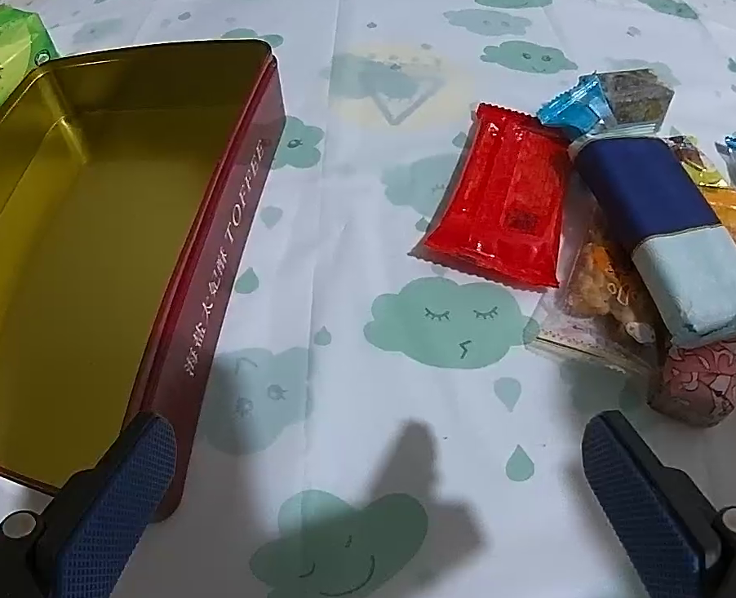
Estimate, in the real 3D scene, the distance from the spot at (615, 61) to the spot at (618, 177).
7in
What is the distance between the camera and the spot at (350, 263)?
9in
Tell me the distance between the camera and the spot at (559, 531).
7in
